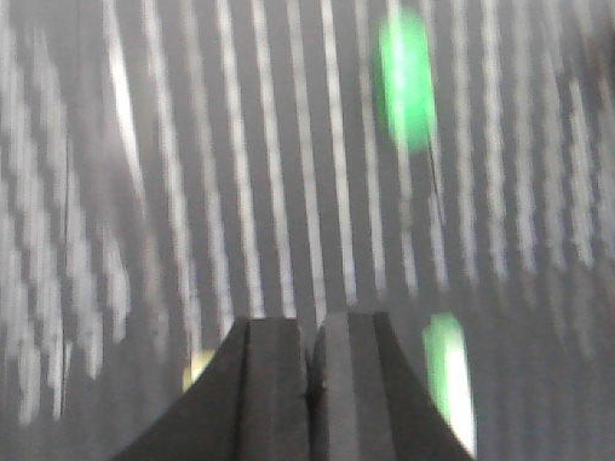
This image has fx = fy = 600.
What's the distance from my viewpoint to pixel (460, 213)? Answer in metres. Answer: 0.302 m
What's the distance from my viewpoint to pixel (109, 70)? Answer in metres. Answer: 0.267 m
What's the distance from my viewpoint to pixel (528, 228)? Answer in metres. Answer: 0.308 m
